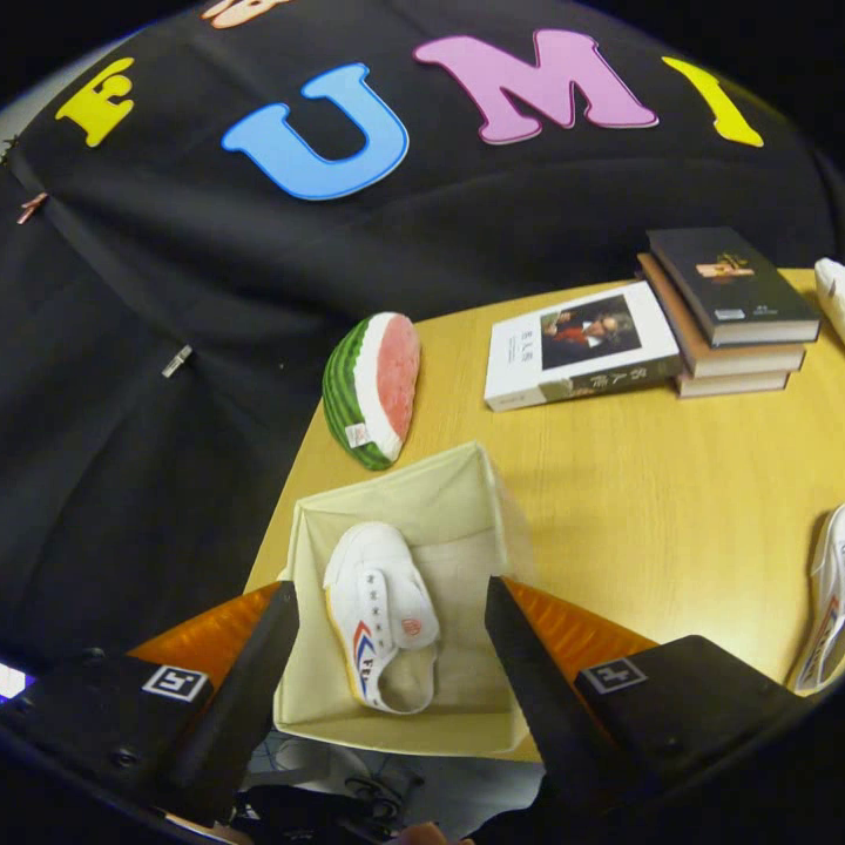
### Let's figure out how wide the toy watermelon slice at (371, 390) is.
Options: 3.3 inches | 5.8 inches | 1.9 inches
5.8 inches

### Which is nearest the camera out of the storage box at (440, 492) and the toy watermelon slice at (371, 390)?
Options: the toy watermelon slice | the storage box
the storage box

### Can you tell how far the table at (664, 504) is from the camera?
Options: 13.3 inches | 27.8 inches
13.3 inches

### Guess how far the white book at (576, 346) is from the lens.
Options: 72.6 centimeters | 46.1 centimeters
46.1 centimeters

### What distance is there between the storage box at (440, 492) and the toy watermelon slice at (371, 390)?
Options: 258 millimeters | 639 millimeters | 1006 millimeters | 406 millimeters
258 millimeters

